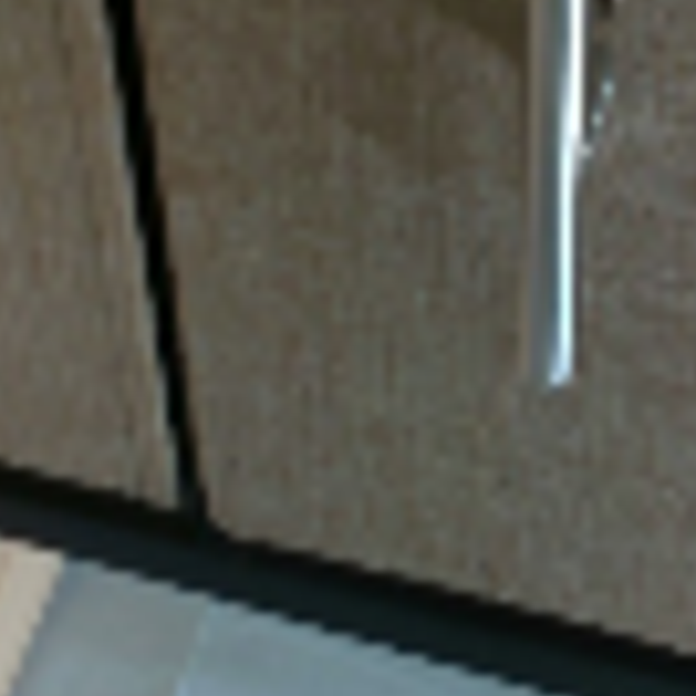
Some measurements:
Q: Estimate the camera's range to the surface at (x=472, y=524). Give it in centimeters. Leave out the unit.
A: 31
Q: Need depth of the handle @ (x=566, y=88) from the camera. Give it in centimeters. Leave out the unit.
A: 21
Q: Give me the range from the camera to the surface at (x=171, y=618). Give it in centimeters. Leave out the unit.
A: 76
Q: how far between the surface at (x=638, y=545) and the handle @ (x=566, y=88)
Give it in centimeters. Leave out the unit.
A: 11
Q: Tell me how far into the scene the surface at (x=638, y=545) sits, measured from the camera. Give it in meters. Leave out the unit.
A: 0.29
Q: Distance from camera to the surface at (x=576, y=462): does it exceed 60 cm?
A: no
